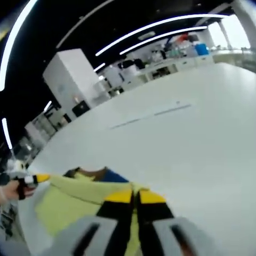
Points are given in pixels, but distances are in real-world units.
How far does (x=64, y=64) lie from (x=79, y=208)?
3.069m

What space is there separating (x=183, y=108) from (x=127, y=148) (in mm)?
191

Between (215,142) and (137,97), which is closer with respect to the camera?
(215,142)

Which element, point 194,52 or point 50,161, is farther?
point 194,52

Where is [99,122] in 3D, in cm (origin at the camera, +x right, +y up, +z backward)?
(-15.5, 3.1, -58.3)

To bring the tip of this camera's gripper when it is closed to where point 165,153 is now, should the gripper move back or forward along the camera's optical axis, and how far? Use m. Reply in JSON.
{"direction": "forward", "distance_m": 0.067}

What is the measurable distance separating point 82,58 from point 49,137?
425.0 centimetres

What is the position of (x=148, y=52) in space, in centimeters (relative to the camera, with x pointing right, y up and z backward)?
(108.1, 424.7, -518.8)

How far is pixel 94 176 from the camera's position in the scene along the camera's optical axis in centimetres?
22.1

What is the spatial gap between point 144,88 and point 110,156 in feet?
1.907

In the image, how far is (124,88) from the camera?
90.64 inches

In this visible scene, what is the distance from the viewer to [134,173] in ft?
0.613

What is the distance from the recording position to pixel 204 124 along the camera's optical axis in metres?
0.192

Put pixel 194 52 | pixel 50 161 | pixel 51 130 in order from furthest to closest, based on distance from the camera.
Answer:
pixel 51 130, pixel 194 52, pixel 50 161

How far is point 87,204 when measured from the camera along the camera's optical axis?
0.483 ft

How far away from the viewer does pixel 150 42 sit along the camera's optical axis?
4.837 m

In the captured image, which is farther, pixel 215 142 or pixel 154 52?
pixel 154 52

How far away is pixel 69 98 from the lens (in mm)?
2658

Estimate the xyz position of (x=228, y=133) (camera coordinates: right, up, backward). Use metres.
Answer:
(0.176, -0.004, -0.139)

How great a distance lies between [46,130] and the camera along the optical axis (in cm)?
478.4

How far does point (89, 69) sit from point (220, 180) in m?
3.585

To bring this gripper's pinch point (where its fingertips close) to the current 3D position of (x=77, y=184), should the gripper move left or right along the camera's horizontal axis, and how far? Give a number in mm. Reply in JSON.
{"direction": "left", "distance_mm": 122}

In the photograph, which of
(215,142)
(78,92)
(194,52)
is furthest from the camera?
(78,92)

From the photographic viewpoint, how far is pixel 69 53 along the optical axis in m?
2.304

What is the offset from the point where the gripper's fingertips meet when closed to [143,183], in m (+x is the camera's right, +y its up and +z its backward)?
(0.007, -0.021, -0.037)

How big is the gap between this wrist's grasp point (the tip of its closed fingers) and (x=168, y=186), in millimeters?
44

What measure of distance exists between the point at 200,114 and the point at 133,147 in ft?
0.582
